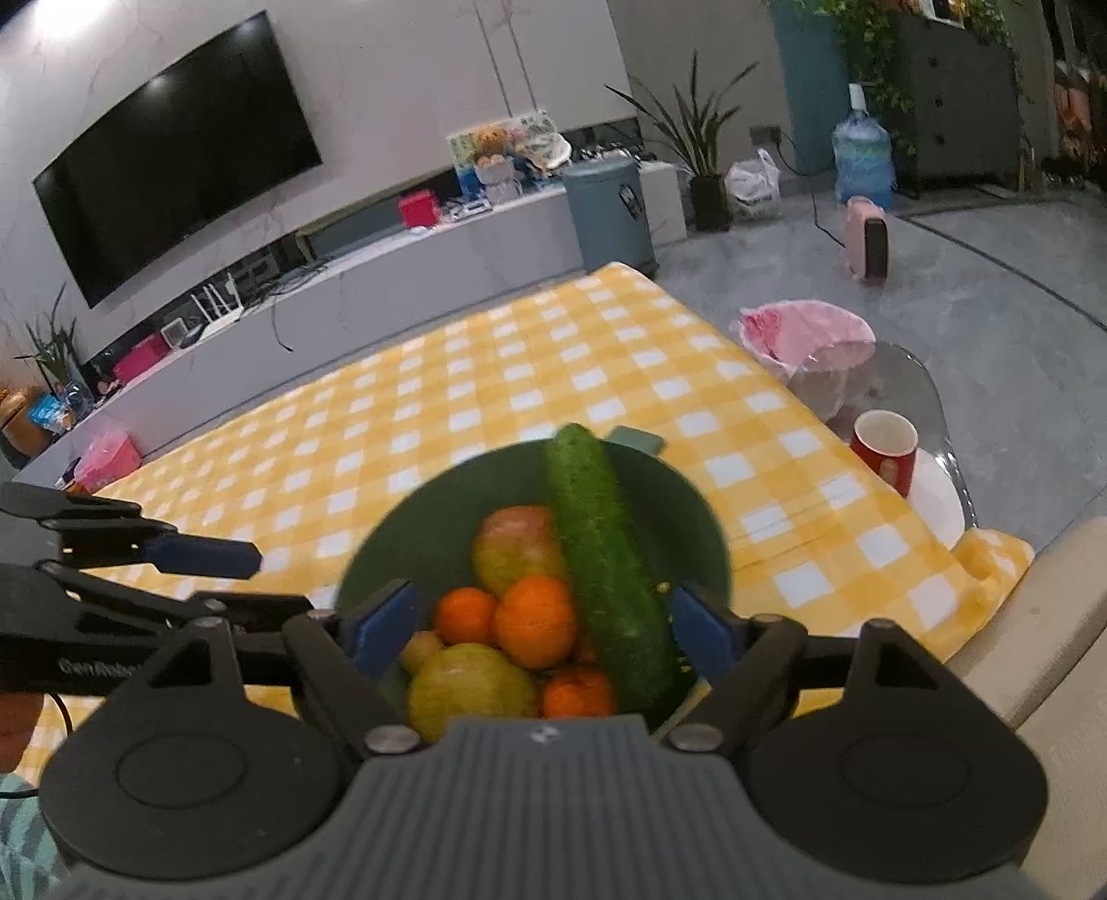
Prompt: Compare the red cup with the reddish-green apple: which one is closer to the camera?
Response: the reddish-green apple

Prompt: From the camera's point of view, is the long cucumber or the pink-lined bin farther away?
Response: the pink-lined bin

Prompt: Can you see whether the yellow-green fruit or the dark green bowl is farther from the camera?
Response: the dark green bowl

Prompt: The long cucumber at [602, 554] and the dark green bowl at [443, 512]: distance? Roughly is fine.
Response: 5 inches

Prompt: 3 inches wide hole, the long cucumber pass or not
True or false?
Response: true

